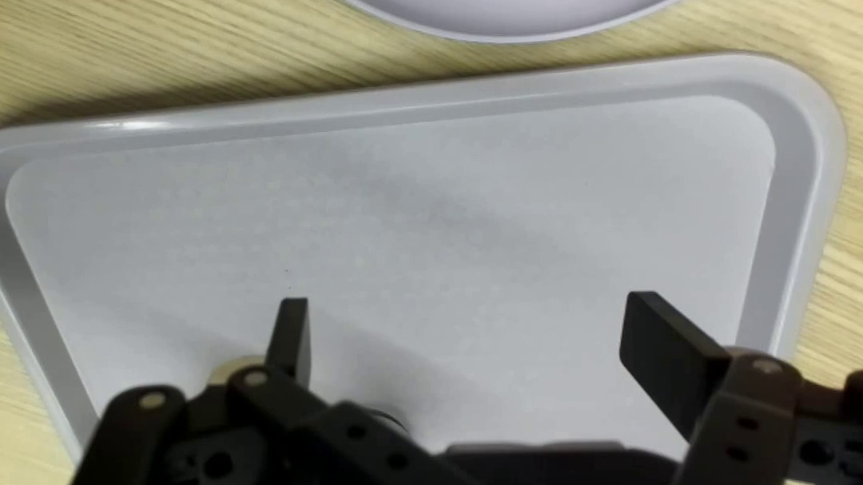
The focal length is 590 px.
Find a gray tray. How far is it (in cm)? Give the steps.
Position in the image: (463, 208)
Edges: (3, 322), (822, 242)
Apparent size = sqrt((822 - 3)^2 + (322 - 242)^2) = 823 px
Physical size ≈ 41.8 cm
Depth = focal length * physical size / apparent size = 590 * 41.8 / 823 = 30.0 cm
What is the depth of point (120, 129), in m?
0.266
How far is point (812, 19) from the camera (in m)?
0.229
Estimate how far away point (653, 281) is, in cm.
29.1
